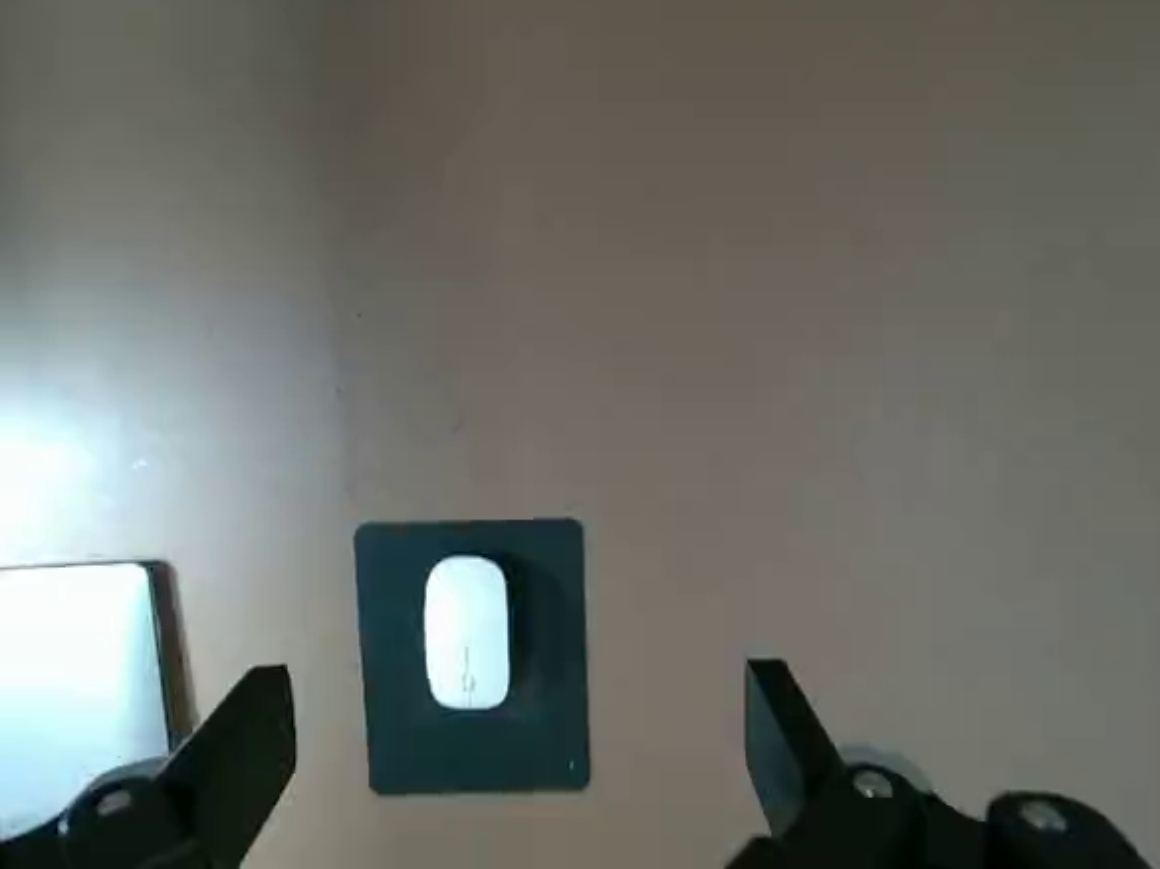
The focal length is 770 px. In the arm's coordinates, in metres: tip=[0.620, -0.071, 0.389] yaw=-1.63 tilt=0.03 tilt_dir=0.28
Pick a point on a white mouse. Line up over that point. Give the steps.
White mouse: pixel (466, 590)
Where the gripper would land: (562, 425)
Error right in the image ≈ -0.067 m
Error up in the image ≈ -0.109 m
Image right, in the arm's axes = (cos(yaw), sin(yaw)) = (cos(-1.63), sin(-1.63)) = (-0.059, -0.998)
Image up, in the arm's axes = (-sin(yaw), cos(yaw)) = (0.998, -0.059)
Move = error right × image right + error up × image up = -0.067 × (-0.059, -0.998) + (-0.109) × (0.998, -0.059) = (-0.105, 0.073) m
Goal = tip + move = (0.620, -0.071) + (-0.105, 0.073) = (0.515, 0.002) m
Length of the move = √((-0.105)² + 0.073²) = 0.128 m
Lined up already (within 0.02 m)? 0.128 ≥ 0.02, so no
